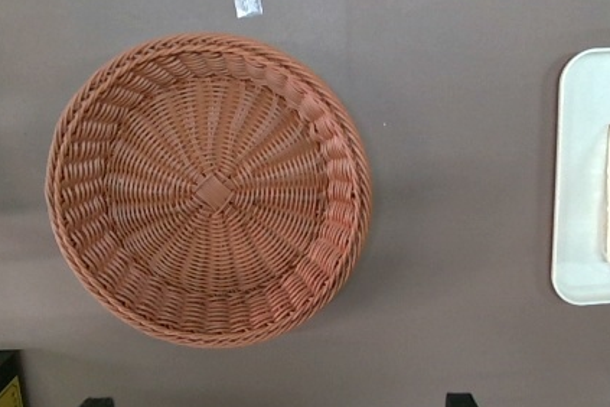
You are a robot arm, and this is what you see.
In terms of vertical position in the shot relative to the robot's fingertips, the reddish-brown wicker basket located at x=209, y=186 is further up.
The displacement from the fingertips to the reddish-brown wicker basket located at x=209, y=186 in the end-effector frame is 9 cm to the left, 0 cm up and 39 cm forward.
